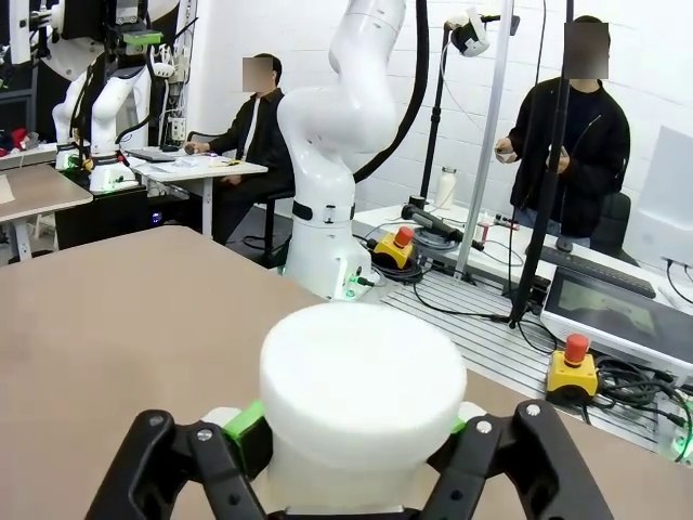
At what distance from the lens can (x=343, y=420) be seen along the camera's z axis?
0.082 m

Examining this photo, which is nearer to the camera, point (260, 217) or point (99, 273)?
point (99, 273)

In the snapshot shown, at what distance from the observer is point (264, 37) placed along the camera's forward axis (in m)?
3.153

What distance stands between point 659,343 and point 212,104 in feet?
14.152

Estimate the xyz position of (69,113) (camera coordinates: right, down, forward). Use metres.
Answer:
(-1.505, -0.844, 1.657)

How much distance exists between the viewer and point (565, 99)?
503 millimetres

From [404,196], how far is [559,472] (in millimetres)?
2784

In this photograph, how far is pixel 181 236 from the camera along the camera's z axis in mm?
628

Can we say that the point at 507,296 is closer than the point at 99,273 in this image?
No

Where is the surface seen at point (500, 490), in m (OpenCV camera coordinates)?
(0.113, 0.161, 0.236)

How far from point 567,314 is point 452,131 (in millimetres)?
2028

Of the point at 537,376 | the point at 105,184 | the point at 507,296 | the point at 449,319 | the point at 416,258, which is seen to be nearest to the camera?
the point at 537,376

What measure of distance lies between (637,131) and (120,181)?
2.735 m

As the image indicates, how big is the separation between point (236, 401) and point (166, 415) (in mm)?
211

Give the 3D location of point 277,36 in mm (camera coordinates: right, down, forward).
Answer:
(-597, -2069, 3064)

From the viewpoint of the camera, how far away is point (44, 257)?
1.617ft

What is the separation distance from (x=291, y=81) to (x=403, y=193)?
1.425m

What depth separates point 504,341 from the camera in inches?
27.42

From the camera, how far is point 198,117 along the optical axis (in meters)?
4.060

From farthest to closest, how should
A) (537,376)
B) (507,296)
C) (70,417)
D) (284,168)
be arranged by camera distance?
1. (284,168)
2. (507,296)
3. (537,376)
4. (70,417)

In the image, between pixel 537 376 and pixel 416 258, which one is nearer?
pixel 537 376

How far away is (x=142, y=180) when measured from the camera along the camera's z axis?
1.553 m

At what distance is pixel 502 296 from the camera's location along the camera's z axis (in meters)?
0.872
